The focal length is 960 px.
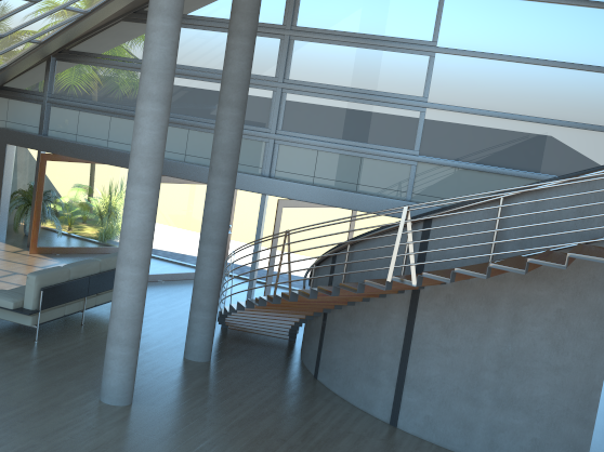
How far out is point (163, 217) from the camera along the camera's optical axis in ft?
56.9

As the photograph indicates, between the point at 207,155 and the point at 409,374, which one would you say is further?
the point at 207,155

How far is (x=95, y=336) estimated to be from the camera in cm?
1336

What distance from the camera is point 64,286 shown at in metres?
13.1

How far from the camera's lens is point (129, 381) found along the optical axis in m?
10.8

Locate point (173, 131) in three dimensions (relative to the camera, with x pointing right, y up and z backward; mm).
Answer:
(-2319, 1716, -17229)

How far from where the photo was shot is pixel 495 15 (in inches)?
610

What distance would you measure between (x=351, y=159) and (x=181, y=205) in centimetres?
342

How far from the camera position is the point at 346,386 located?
12.4 m

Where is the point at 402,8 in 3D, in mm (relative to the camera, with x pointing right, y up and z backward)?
(1613, 3544, -15793)

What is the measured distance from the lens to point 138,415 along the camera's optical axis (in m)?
10.6

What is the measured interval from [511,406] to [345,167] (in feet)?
21.0

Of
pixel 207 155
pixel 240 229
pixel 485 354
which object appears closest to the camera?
pixel 485 354

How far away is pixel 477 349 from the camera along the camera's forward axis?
1097cm

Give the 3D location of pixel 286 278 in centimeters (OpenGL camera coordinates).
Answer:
(-28, -91, -1668)

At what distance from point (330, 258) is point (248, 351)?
1.98 metres

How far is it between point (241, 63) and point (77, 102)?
21.6ft

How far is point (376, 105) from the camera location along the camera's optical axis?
1603cm

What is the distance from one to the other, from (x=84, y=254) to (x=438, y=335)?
9714 mm

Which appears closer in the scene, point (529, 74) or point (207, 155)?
point (529, 74)

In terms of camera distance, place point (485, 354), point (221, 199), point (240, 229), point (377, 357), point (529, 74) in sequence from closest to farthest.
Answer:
point (485, 354), point (377, 357), point (221, 199), point (529, 74), point (240, 229)

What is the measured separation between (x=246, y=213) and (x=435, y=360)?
704 inches

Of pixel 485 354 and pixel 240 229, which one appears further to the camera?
pixel 240 229
